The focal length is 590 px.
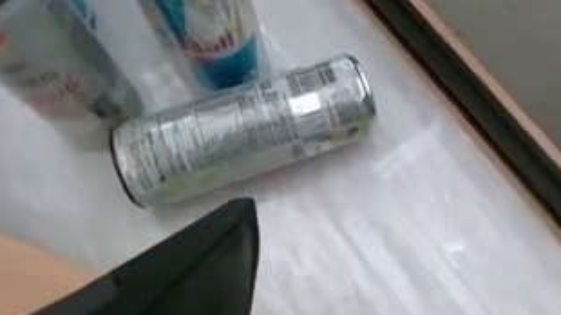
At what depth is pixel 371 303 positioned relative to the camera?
1.187 feet

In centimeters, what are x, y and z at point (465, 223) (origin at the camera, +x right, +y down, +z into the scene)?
(12.2, 4.3, 37.0)

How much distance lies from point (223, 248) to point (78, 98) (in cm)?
29.4

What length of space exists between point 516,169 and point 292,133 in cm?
15.4

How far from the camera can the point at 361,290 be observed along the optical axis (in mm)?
365

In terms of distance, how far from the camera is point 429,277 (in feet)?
1.188

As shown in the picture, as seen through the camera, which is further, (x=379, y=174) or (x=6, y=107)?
(x=6, y=107)

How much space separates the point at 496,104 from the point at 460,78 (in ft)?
0.102

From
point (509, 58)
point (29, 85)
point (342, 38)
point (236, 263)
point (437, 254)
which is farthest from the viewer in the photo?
point (509, 58)

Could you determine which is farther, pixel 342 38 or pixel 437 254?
pixel 342 38

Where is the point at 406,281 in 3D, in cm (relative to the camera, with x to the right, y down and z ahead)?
(8.0, 7.8, 36.3)

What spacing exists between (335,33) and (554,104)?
3.326ft

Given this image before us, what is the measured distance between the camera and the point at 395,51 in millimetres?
421

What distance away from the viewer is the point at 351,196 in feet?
1.271

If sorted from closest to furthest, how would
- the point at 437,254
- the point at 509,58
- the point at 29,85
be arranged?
the point at 29,85
the point at 437,254
the point at 509,58

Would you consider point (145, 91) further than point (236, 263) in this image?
Yes

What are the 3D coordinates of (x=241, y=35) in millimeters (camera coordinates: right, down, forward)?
(-21, -73, 352)

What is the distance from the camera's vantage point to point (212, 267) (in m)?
0.085

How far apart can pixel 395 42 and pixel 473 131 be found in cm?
8.8

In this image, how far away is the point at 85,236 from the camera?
401 mm

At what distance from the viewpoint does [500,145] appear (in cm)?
37.7

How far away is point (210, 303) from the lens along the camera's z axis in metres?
0.085

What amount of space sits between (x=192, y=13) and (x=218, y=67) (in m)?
0.061
